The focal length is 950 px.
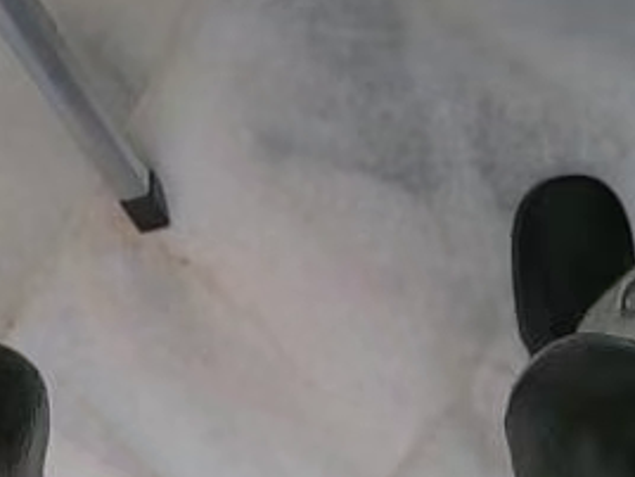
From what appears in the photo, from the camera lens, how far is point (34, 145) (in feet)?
1.94

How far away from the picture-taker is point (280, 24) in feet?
1.92

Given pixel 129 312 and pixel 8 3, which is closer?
pixel 8 3

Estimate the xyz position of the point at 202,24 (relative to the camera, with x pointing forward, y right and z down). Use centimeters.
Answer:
(58.6, -7.0, -12.6)

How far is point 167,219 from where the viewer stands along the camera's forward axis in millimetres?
590

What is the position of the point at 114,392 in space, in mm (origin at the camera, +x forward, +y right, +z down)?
(598, -130, 100)

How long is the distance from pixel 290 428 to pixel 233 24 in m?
0.25

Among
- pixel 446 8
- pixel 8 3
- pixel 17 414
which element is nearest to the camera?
pixel 17 414

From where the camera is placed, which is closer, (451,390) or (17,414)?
(17,414)

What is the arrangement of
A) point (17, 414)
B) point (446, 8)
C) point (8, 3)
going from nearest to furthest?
1. point (17, 414)
2. point (8, 3)
3. point (446, 8)

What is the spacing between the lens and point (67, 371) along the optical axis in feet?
1.96

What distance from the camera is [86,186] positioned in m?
0.59

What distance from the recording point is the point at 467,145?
0.58 metres

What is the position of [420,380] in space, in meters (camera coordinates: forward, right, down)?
(0.587, 0.063, 0.089)

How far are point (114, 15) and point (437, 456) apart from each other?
335mm

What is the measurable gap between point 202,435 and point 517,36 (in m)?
0.30

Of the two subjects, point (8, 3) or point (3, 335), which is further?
point (3, 335)

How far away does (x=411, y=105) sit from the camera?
58.1 cm

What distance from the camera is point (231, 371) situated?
0.59 m

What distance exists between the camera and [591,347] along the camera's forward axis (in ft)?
0.33

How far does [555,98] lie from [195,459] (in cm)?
30.7

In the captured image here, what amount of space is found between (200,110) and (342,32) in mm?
96

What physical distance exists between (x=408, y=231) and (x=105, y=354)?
205 millimetres
